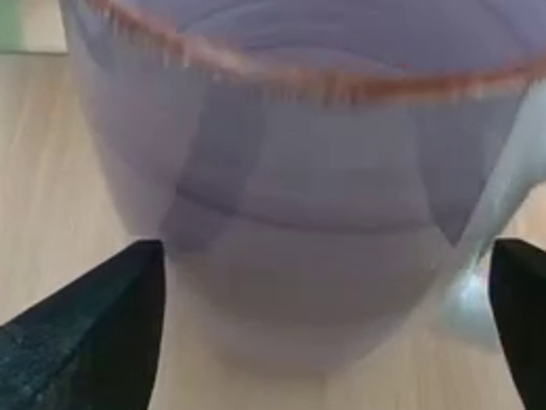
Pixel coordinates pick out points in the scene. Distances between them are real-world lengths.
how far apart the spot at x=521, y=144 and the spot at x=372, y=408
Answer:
Close to 3.5 inches.
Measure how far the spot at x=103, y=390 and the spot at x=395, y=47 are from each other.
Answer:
The distance is about 3.9 inches.
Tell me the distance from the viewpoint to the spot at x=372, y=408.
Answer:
The camera is 6.4 inches from the spot at x=372, y=408.
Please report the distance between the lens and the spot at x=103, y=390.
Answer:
Approximately 3.1 inches.
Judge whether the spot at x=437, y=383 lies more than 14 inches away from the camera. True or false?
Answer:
False
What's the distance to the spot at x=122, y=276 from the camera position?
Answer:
It's 3.6 inches away.
